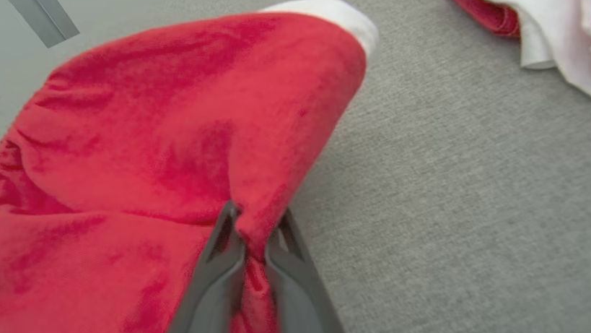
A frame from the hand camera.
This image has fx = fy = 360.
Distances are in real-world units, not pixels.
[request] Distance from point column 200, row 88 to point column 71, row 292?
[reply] ~8.4 cm
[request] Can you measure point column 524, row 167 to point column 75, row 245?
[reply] I get 16.5 cm.
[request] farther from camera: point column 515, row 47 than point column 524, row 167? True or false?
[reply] true
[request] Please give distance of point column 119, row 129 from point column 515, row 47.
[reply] Around 17.8 cm, point to point.
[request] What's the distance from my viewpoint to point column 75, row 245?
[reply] 11.6 cm.
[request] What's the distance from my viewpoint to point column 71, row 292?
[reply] Maybe 11.0 cm.
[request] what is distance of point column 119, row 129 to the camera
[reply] It's about 13.4 cm away.
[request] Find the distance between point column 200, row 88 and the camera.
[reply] 12.7 cm.
